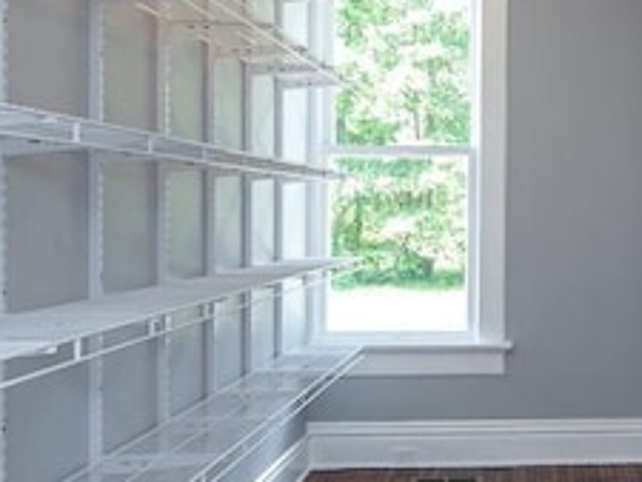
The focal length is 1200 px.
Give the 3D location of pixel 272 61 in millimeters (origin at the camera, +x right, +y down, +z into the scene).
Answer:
(-168, -636, 4329)

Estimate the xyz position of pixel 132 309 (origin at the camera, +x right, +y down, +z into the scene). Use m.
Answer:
(-0.38, 0.14, 2.45)

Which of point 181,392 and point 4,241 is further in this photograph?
point 181,392

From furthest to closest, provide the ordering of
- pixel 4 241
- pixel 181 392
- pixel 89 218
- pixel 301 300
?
pixel 301 300
pixel 181 392
pixel 89 218
pixel 4 241

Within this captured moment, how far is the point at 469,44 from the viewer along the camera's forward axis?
5.64 m

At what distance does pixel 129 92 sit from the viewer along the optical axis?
3107mm

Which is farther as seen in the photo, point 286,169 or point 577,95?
point 577,95

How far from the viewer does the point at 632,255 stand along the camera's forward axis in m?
5.49

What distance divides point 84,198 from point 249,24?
33.8 inches

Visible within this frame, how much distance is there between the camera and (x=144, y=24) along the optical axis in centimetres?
322

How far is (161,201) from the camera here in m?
3.32

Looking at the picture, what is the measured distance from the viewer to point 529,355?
5534mm

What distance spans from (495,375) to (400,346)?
46cm

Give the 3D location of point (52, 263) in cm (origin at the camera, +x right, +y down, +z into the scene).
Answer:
(-57, 5, 260)

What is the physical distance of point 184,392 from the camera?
11.8 feet

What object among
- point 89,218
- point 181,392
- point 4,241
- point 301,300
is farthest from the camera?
point 301,300

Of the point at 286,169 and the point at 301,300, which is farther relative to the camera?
the point at 301,300

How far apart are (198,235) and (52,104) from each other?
1161 millimetres

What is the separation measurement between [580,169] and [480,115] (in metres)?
0.53

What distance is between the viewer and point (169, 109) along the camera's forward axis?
3.43 m

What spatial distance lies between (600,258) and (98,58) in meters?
3.27

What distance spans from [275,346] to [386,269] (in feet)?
3.07

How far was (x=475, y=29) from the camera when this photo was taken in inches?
221
